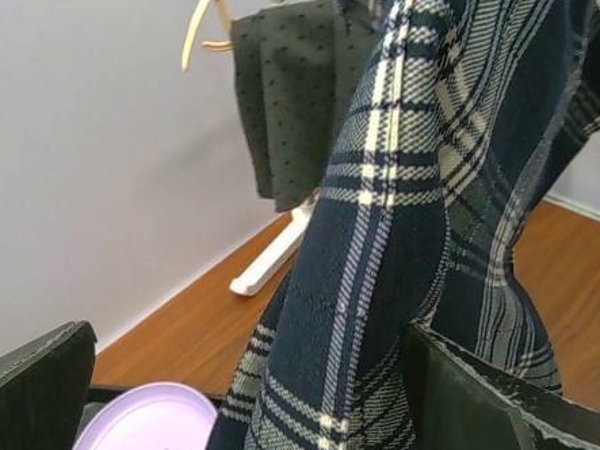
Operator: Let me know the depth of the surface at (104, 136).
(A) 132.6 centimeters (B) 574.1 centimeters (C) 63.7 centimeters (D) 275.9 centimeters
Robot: C
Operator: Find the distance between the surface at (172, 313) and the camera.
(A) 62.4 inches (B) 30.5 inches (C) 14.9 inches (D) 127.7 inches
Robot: B
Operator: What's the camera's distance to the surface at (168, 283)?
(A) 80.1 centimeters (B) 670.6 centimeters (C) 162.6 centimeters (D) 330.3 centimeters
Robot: A
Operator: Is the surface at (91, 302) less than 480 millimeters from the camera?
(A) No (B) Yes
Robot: A
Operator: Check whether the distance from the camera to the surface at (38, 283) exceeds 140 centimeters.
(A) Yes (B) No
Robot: B
